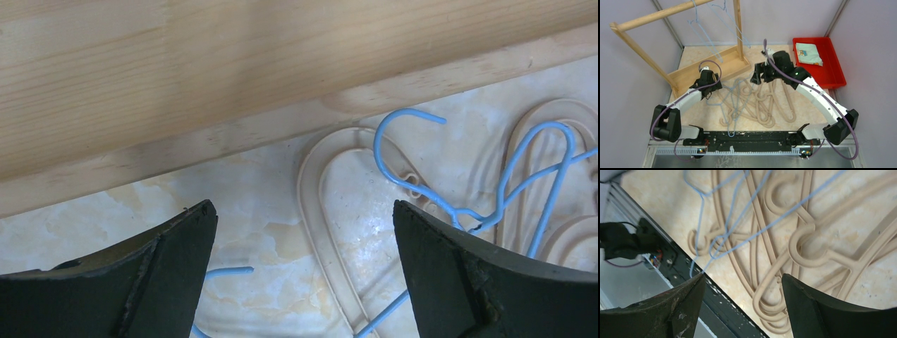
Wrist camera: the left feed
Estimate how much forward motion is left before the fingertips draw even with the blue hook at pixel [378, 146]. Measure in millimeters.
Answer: About 48 mm.
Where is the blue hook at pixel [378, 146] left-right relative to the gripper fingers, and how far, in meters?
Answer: Right by 0.045 m.
